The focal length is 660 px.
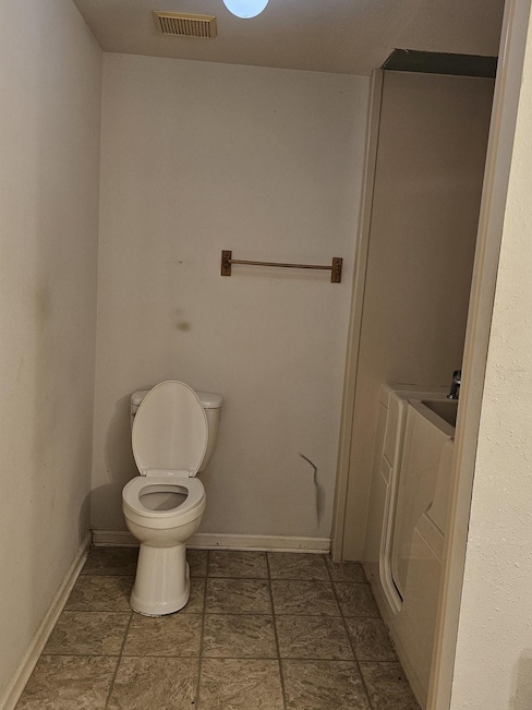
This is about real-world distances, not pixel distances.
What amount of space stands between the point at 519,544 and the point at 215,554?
1.80 metres

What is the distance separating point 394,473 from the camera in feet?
8.41

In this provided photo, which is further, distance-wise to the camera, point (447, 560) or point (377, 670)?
point (377, 670)

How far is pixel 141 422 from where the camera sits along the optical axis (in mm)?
2816

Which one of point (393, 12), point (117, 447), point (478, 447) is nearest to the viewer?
point (478, 447)

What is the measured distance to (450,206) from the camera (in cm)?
282

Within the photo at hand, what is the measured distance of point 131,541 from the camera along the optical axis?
3.09 meters

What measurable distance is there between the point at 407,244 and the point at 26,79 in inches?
64.9

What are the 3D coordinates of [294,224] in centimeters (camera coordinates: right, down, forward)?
(13, -58, 293)

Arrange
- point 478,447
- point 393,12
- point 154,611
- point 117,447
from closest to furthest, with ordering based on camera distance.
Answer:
point 478,447 < point 393,12 < point 154,611 < point 117,447

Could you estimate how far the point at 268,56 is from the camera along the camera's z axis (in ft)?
8.75

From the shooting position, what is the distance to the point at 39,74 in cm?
195

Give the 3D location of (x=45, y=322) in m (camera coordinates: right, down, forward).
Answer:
(-0.71, -0.11, 2.14)

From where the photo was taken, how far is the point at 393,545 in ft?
8.40

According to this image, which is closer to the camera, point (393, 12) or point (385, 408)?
point (393, 12)

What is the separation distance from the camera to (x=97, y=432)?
9.92 feet

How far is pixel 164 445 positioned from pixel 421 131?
68.1 inches

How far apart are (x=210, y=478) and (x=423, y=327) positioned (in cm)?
119

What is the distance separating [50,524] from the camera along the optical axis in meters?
2.36

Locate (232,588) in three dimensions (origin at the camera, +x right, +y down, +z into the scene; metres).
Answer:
(-0.14, 0.98, 2.77)

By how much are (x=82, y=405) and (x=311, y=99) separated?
1.64 metres

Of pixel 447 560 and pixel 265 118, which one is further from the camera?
pixel 265 118

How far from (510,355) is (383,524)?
1.36m
